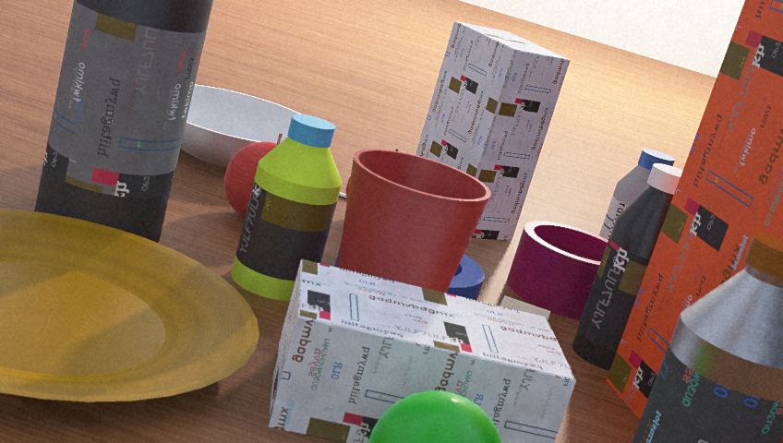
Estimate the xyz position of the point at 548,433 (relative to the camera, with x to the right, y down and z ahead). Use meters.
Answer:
(0.085, 0.114, 0.610)

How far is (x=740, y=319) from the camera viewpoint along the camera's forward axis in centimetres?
55.2

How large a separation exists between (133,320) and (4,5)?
2.875 ft

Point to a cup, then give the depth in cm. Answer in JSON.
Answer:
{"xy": [409, 218], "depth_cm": 68.8}

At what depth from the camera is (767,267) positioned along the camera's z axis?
1.811 feet

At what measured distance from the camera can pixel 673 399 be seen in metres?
0.57

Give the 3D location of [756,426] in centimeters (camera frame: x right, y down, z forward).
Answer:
(17.8, 10.0, 55.4)

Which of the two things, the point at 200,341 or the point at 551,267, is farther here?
the point at 551,267

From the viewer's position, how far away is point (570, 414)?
28.30 inches

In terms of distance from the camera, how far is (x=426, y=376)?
59.5 centimetres

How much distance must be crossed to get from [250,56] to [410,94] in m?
0.23

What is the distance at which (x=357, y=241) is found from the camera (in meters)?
0.71

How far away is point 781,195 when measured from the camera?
64.3cm

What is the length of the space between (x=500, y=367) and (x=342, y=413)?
0.286 ft

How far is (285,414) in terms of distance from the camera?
597 millimetres

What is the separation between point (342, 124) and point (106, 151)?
1.910 feet

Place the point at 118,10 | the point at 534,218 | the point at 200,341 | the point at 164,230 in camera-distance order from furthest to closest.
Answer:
the point at 534,218 → the point at 164,230 → the point at 118,10 → the point at 200,341

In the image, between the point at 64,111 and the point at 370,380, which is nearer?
the point at 370,380
